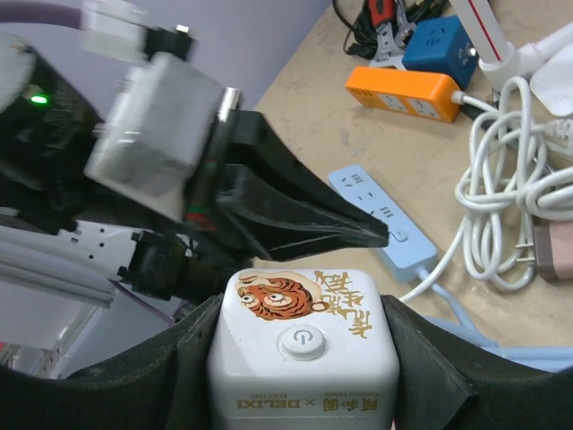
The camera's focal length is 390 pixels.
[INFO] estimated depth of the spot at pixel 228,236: 21 cm
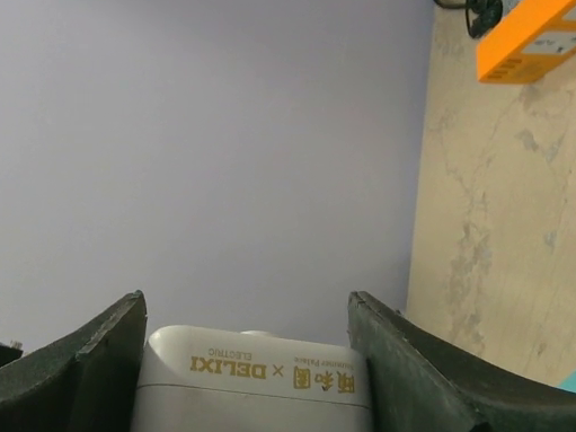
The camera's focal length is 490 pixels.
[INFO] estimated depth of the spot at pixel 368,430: 11 cm
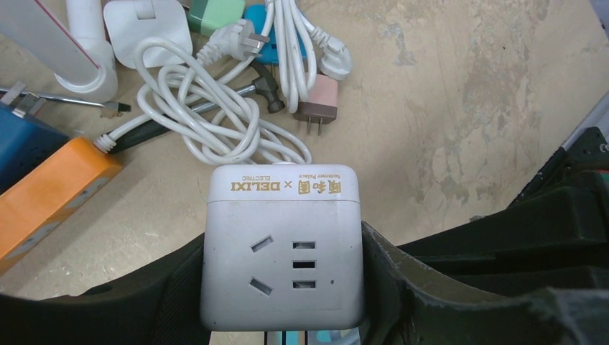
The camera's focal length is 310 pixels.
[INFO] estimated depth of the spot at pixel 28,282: 25 cm
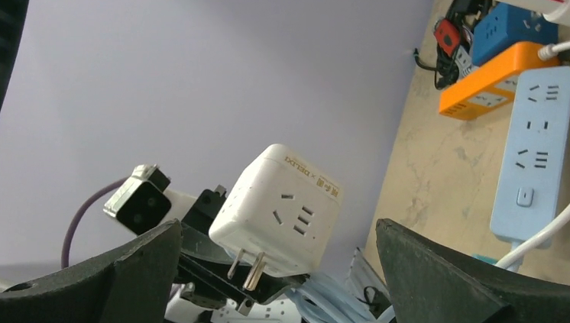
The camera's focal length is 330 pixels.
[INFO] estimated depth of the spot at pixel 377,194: 79 cm
